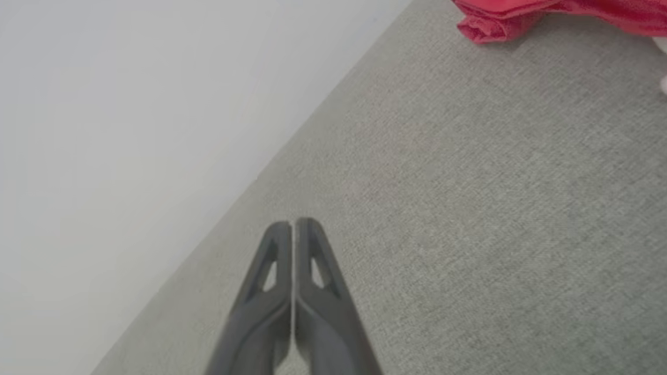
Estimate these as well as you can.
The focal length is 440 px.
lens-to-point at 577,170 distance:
188mm
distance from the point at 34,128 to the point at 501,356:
528mm
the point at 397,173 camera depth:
268mm
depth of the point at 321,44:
542mm
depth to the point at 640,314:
153mm
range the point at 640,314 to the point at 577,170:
60mm
